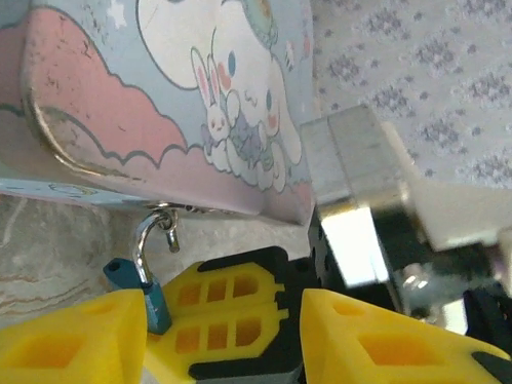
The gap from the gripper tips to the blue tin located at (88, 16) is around 0.07 m.
